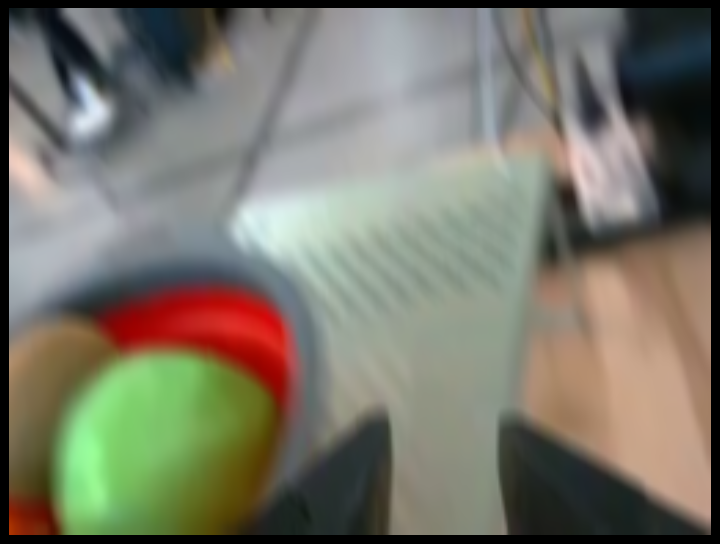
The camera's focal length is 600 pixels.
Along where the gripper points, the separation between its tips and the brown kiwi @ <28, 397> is 0.096 m.
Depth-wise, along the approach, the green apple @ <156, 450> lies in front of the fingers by 0.058 m.
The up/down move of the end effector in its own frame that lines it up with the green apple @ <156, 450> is 0.037 m down.
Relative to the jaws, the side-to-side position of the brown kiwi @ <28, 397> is 0.141 m left.
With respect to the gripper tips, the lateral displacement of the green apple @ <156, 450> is 0.080 m left.
